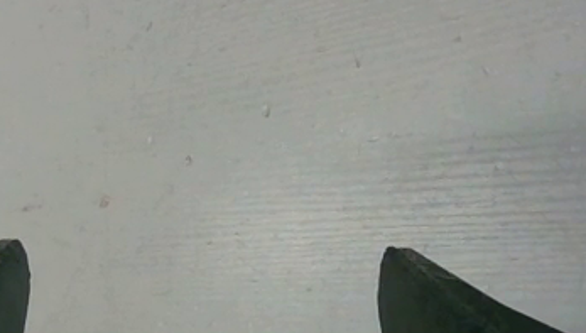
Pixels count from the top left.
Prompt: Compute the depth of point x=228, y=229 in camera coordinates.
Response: 28.0 cm

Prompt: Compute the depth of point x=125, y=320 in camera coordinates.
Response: 29.1 cm

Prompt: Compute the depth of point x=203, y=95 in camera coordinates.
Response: 29.5 cm

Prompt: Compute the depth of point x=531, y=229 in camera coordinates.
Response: 23.8 cm

